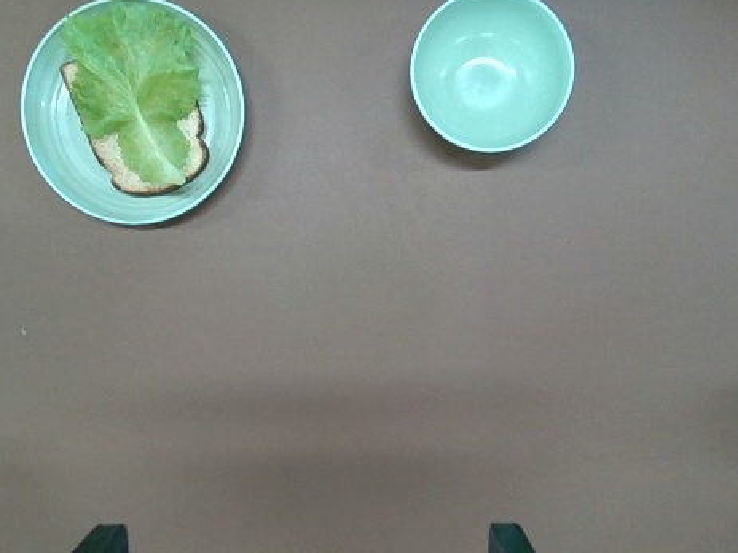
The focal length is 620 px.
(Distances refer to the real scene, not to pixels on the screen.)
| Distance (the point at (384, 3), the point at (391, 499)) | 46.0cm |
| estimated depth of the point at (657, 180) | 57.6cm |
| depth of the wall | Not in the image |
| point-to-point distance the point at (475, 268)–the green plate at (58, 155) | 39.3cm |
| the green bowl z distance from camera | 55.9cm |
